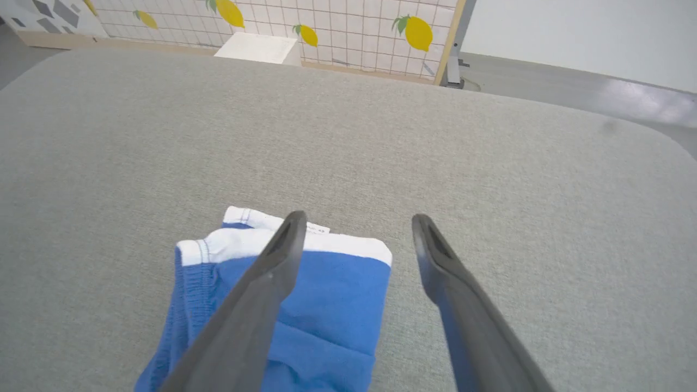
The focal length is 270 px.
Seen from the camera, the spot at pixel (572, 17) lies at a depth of 76.9 cm.
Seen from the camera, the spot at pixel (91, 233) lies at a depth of 24.4 cm.
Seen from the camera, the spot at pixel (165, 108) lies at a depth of 33.4 cm.
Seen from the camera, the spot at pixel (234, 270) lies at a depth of 18.9 cm.
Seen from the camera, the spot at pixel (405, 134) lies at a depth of 31.5 cm.
